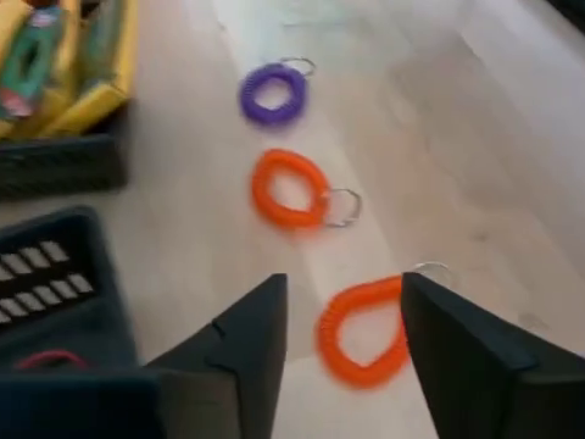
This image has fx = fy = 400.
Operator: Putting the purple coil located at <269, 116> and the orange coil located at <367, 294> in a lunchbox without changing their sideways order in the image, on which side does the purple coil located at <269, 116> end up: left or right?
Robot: left
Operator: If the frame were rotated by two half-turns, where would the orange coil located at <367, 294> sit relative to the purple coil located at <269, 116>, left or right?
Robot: right
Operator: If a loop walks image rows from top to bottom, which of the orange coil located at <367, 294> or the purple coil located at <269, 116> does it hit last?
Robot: the orange coil
